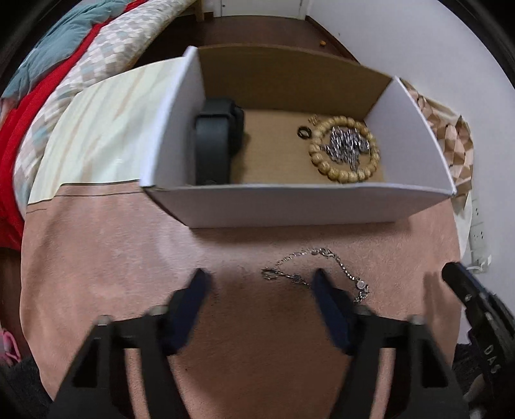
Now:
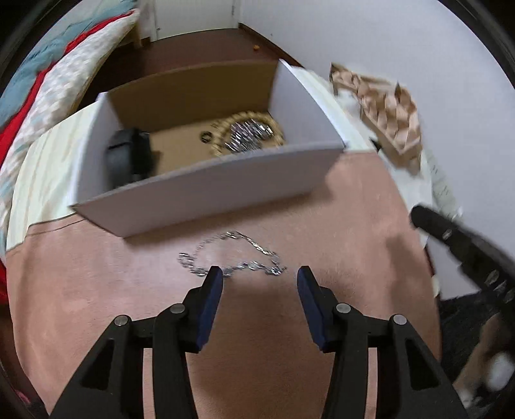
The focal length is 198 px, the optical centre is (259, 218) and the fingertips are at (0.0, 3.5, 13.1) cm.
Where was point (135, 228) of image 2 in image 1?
[210, 222]
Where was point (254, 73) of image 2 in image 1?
[363, 78]
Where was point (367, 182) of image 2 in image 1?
[437, 222]
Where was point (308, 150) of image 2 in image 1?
[418, 190]
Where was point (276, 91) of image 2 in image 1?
[381, 105]
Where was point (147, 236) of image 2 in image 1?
[222, 233]
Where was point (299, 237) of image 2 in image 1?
[380, 265]
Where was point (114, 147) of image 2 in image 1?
[206, 117]
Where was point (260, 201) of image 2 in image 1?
[354, 222]
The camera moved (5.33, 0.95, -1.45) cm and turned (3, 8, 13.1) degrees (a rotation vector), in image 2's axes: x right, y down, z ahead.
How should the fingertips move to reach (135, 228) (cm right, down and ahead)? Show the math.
Match in image 1: (210, 222)
Lens distortion: too large to triangulate
Depth ≈ 13.1 cm
Right of the camera ≈ -9.6 cm
Down from the camera ≈ 0.7 cm
Offset = (right, down, depth) - fingertips = (-9.6, 0.7, 13.1) - (0.0, 3.5, 13.1) = (-9.6, -2.8, 0.0) cm
Is that point where the fingertips would close? no
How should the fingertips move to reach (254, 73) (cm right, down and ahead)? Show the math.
Match in image 1: (363, 78)
Lens distortion: too large to triangulate
Depth ≈ 15.7 cm
Right of the camera ≈ -0.5 cm
Down from the camera ≈ -14.4 cm
Offset = (right, down, depth) - fingertips = (-0.5, -14.4, 15.7) - (0.0, 3.5, 13.1) = (-0.5, -17.9, 2.6) cm
Is that point where the fingertips would close? no
